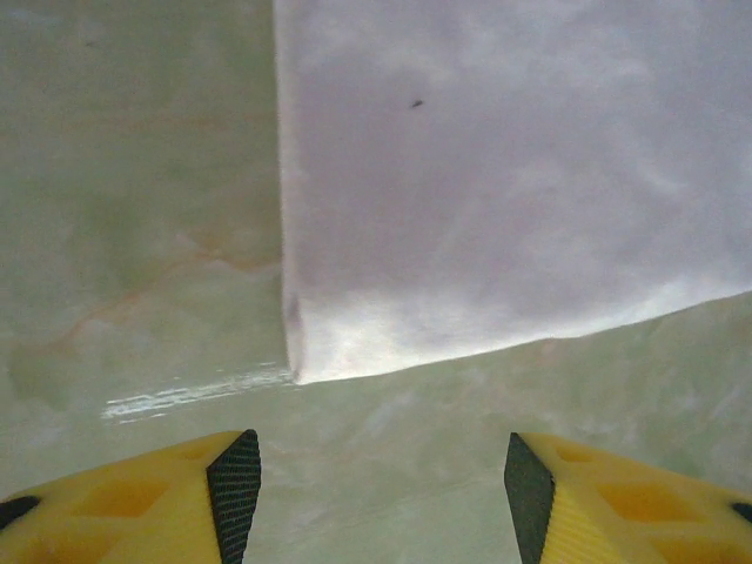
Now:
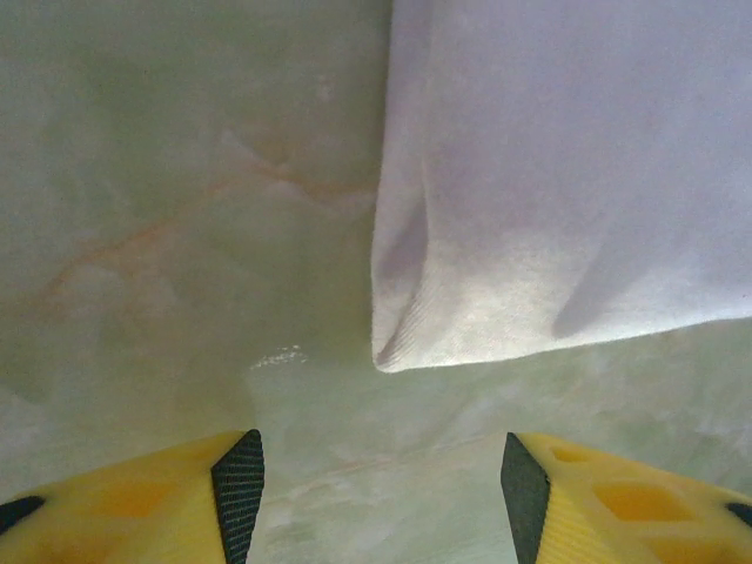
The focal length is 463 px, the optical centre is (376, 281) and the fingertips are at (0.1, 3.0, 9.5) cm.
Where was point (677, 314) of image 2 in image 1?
[502, 337]
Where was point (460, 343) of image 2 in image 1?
[346, 362]
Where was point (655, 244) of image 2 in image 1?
[466, 292]
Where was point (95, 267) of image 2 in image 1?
[97, 321]
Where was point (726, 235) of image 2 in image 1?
[527, 281]
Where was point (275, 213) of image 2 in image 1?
[214, 280]
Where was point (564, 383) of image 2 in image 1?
[452, 391]
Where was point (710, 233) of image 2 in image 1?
[512, 280]
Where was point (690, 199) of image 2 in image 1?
[489, 260]
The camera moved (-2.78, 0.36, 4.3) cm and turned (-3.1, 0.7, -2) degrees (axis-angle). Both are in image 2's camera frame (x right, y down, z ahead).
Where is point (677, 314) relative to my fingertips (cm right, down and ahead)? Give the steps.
Same point in image 1: (502, 337)
Lens distortion: small
Without the rotation = (502, 337) rotated by (3.1, -0.7, 2) degrees = (494, 316)
Shift in x = 494 - 677 = -183 px
Pixels from centre = 494 - 376 = 118 px
Depth = (focal length × move right - pixels from centre × move ahead) / shift = (463 × (-2.78) - 118 × 4.3) / (-183) = (-1287.14 - 507.4) / (-183) = -1794.54 / (-183) = 9.8 cm
Right of the camera = (x - centre x) × depth / focal length = (677 - 376) × 9.8 / 463 = 6.4 cm
Down from the camera = (y - centre y) × depth / focal length = (314 - 281) × 9.8 / 463 = 0.7 cm
From the fingertips = (right, down, depth) - fingertips = (6.4, 0.7, 9.8) - (0.1, 3.0, 9.5) = (6.3, -2.3, 0.3) cm
Between the fingers? no
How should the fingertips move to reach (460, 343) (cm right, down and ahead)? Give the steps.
Same point in image 1: (346, 362)
Lens distortion: small
Without the rotation = (346, 362) rotated by (3.1, -0.7, 2) degrees = (338, 335)
Shift in x = 338 - 460 = -122 px
Pixels from centre = 338 - 376 = -38 px
Depth = (focal length × move right - pixels from centre × move ahead) / shift = (463 × (-2.78) - (-38) × 4.3) / (-122) = (-1287.14 - (-163.4)) / (-122) = -1123.74 / (-122) = 9.2 cm
Right of the camera = (x - centre x) × depth / focal length = (460 - 376) × 9.2 / 463 = 1.7 cm
Down from the camera = (y - centre y) × depth / focal length = (343 - 281) × 9.2 / 463 = 1.2 cm
From the fingertips = (right, down, depth) - fingertips = (1.7, 1.2, 9.2) - (0.1, 3.0, 9.5) = (1.6, -1.8, -0.3) cm
Between the fingers? maybe
